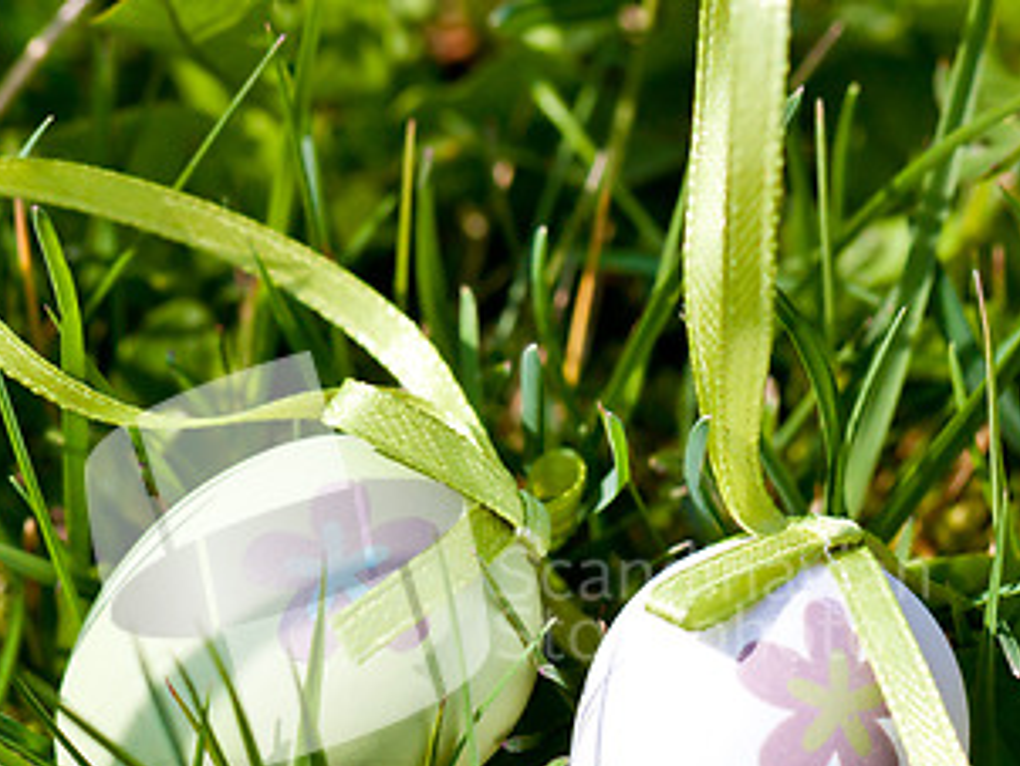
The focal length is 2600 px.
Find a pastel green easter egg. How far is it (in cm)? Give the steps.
Pixel: (285, 649)
Edge pixels: (62, 696), (535, 585)
Apparent span = sqrt((535 - 62)^2 + (696 - 585)^2) = 486 px
True span: about 5.3 cm
Depth = focal length * true span / apparent span = 2600 * 5.3 / 486 = 28.4 cm
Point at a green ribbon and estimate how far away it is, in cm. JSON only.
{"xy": [349, 409], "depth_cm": 28.8}
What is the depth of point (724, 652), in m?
0.268
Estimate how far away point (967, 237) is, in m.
0.372
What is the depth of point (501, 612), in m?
0.286
